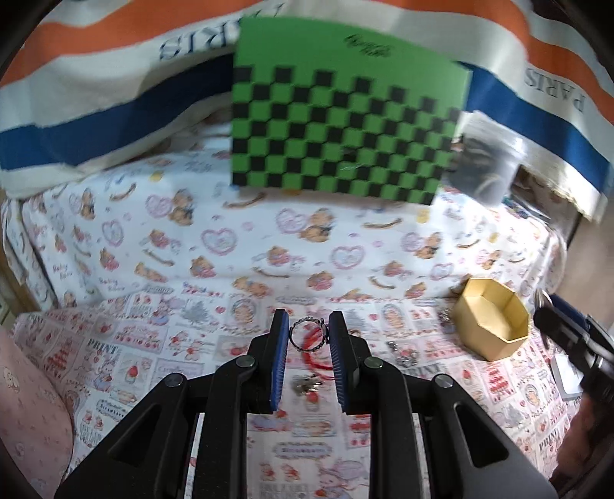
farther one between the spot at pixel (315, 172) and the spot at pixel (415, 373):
The spot at pixel (415, 373).
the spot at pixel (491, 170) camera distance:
20.4 centimetres.
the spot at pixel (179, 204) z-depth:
19.3 centimetres.
